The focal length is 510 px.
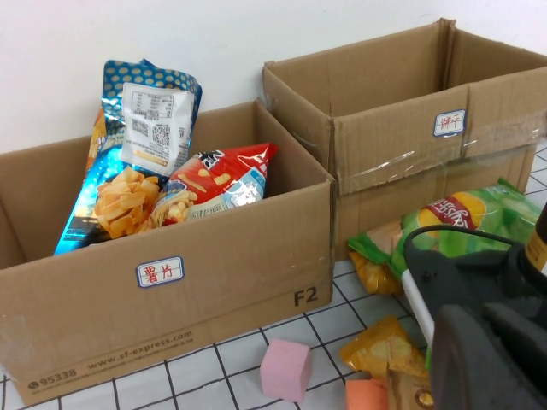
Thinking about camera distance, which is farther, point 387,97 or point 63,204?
point 387,97

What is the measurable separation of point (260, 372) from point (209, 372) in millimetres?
47

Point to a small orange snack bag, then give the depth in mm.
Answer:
[385, 342], 460 mm

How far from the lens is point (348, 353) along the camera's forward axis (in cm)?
46.1

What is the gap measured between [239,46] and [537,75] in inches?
12.66

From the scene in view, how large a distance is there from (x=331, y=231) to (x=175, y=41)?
28.0 centimetres

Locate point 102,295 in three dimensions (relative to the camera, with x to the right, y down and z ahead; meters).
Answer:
(-0.137, 0.068, 0.424)

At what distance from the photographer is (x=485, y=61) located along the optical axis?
0.638m

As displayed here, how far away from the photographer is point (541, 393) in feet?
0.255

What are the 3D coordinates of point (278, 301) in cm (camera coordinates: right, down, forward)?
(0.8, 8.8, 50.8)

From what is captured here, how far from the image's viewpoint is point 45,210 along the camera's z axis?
0.586m

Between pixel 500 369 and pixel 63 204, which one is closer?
pixel 500 369

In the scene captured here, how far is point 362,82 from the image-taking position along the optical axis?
26.48 inches

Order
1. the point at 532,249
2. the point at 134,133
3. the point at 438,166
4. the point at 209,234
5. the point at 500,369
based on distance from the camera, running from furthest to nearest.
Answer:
the point at 438,166 > the point at 134,133 > the point at 209,234 > the point at 532,249 > the point at 500,369

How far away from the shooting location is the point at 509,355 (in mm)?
89

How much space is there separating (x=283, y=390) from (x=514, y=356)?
0.381 meters

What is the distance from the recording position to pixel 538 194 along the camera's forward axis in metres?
0.674

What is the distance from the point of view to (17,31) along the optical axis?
20.41 inches
